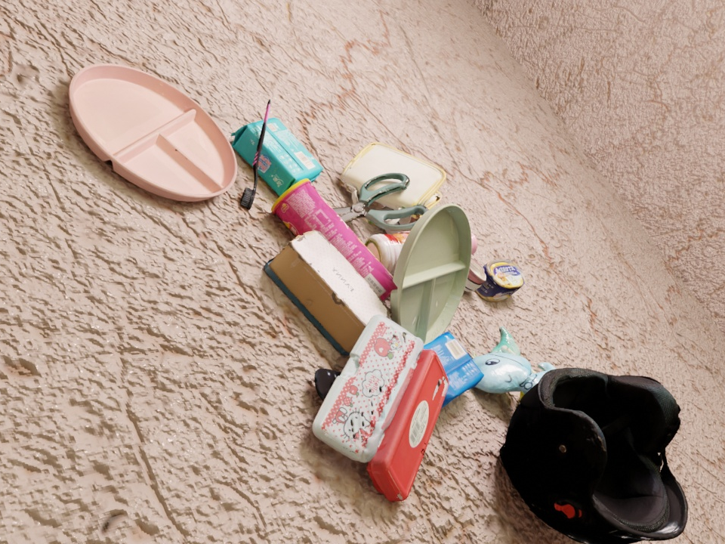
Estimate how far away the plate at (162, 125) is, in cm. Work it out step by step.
Edges: (71, 78), (228, 188)
Physical span across the line of sight ≈ 25.2 cm
Span in the image = √((228 − 71)² + (188 − 78)²) = 192 px
Focal length ≈ 690 px
Depth = focal length × physical span / span in the image = 690 × 25.2 / 192 = 90.6 cm
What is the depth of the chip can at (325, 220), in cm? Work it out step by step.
Edges: (285, 191), (389, 295)
Physical span across the line of sight ≈ 21.5 cm
Span in the image = √((389 − 285)² + (295 − 191)²) = 147 px
Depth = focal length × physical span / span in the image = 690 × 21.5 / 147 = 100.9 cm
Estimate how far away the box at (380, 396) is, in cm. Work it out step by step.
Edges: (316, 370), (421, 462)
Physical span across the line of sight ≈ 17.2 cm
Span in the image = √((421 − 316)² + (462 − 370)²) = 140 px
Depth = focal length × physical span / span in the image = 690 × 17.2 / 140 = 84.8 cm
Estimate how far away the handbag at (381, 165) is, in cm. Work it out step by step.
Edges: (344, 169), (442, 185)
Physical span across the line of sight ≈ 17.5 cm
Span in the image = √((442 − 344)² + (185 − 169)²) = 99 px
Depth = focal length × physical span / span in the image = 690 × 17.5 / 99 = 122.0 cm
